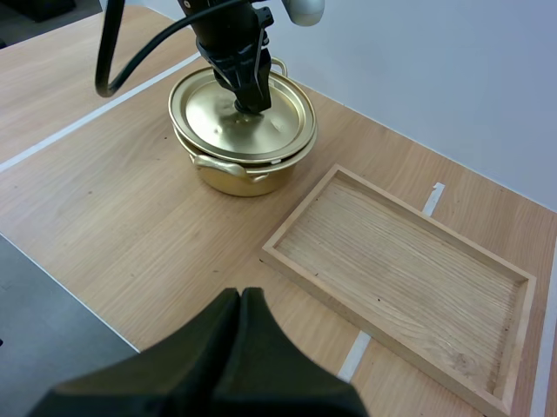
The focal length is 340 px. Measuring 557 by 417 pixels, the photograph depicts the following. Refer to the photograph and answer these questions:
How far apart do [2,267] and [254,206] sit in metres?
1.084

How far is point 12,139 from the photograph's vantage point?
16.54 inches

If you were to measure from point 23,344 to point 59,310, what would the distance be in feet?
0.383

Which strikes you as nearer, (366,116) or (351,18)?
(351,18)

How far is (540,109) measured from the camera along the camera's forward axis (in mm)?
393

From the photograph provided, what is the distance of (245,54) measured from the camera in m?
0.292

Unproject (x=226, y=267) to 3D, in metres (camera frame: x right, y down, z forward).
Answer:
(-0.057, 0.058, 0.356)

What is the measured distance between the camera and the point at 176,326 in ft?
1.032

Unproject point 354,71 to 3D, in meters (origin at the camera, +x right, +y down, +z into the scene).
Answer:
(0.109, -0.208, 0.496)

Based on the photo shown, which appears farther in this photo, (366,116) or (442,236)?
(366,116)

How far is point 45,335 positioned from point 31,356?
58 millimetres

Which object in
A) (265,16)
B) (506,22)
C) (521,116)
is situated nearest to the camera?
(265,16)

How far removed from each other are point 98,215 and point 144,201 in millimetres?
51

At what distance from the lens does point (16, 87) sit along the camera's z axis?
1.561 feet

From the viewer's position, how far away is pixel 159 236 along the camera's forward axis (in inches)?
14.44

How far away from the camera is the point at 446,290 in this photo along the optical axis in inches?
14.23

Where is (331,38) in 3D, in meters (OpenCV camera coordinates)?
(0.073, -0.250, 0.483)

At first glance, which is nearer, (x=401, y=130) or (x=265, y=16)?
(x=265, y=16)

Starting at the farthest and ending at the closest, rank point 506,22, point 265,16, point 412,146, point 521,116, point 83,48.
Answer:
point 83,48 → point 412,146 → point 521,116 → point 506,22 → point 265,16

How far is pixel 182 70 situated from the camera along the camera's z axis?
1.793ft

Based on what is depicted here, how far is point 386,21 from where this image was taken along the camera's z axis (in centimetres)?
42.5

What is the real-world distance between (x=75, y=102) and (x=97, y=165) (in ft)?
0.431

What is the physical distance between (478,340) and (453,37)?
34.0 cm
